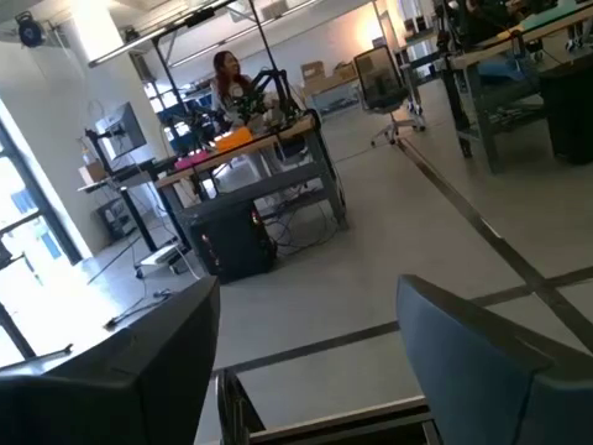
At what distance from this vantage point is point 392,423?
0.299 metres

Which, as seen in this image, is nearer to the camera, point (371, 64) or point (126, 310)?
point (126, 310)

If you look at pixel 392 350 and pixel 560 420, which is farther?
pixel 392 350

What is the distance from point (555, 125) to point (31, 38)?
189.24 inches

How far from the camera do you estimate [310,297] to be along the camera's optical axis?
219.6 cm

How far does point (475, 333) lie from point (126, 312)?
3082 mm

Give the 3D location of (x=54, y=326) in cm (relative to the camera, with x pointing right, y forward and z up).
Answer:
(-192.6, 305.8, -83.2)

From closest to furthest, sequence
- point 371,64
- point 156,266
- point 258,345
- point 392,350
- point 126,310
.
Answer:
point 392,350 → point 258,345 → point 126,310 → point 156,266 → point 371,64

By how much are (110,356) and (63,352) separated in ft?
10.123

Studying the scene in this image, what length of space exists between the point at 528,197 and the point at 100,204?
171.29 inches

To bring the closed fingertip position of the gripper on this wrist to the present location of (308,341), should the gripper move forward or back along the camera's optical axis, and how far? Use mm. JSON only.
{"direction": "forward", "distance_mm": 1721}

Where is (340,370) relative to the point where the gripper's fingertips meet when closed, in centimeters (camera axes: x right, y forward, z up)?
(16.8, 148.7, -56.8)

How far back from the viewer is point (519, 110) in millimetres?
3216

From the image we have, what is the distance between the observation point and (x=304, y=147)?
3.086 m

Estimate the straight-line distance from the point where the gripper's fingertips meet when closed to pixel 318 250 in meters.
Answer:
2.634

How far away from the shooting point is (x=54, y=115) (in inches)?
170.73

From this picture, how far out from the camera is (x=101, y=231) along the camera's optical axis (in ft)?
15.237

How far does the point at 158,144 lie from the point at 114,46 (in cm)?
176.0

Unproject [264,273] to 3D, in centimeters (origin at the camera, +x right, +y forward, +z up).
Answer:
(-21.8, 271.6, -34.8)

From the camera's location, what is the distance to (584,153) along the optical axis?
2443 mm

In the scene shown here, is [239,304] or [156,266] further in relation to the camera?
[156,266]

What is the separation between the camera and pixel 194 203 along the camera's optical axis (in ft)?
9.851

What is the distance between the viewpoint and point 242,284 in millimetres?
2676

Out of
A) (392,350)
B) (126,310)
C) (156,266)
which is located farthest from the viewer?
(156,266)

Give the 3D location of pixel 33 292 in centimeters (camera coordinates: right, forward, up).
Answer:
(-264.4, 385.0, -70.2)

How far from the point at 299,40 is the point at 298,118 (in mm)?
2220

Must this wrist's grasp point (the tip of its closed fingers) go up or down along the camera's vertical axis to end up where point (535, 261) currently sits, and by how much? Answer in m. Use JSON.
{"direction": "down", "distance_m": 0.147}
